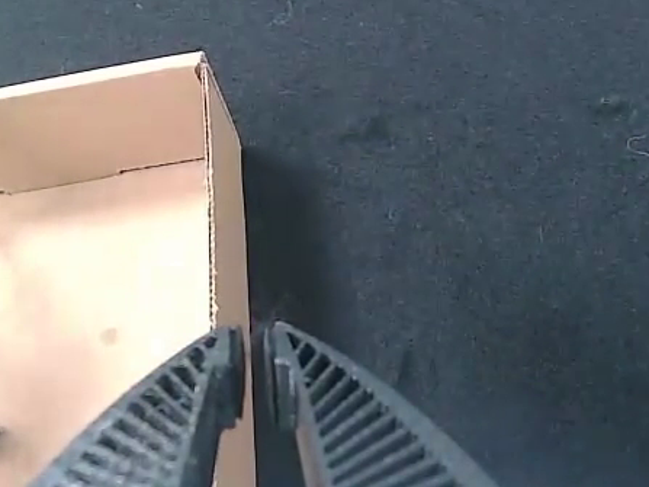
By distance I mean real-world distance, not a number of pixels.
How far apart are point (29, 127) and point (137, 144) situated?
0.037m

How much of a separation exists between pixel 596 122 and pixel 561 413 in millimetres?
107

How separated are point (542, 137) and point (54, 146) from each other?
0.586 ft

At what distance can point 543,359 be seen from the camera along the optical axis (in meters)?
0.205

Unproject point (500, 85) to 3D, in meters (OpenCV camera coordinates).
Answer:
(0.067, -0.060, 0.256)

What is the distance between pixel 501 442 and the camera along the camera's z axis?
0.642 ft

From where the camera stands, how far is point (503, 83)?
0.256 m

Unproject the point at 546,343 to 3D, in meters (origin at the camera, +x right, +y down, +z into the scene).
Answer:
(0.069, 0.031, 0.207)

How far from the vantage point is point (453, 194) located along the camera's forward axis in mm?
238

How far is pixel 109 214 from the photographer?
0.255 meters

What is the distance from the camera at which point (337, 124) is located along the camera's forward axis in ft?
0.857

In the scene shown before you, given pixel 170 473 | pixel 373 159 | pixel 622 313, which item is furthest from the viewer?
pixel 373 159

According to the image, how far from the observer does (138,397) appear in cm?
11.2

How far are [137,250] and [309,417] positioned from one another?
0.154 m

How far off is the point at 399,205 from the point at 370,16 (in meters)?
0.095

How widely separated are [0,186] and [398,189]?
15.9cm

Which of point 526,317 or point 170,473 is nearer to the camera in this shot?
point 170,473

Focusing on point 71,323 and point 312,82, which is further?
point 312,82

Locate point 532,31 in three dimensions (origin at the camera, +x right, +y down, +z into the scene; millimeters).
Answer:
(82, -84, 266)

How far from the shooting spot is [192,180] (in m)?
0.255

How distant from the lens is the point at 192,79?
21.7 centimetres

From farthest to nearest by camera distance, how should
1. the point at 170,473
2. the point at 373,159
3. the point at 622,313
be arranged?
1. the point at 373,159
2. the point at 622,313
3. the point at 170,473

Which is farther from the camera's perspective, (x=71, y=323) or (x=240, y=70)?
(x=240, y=70)
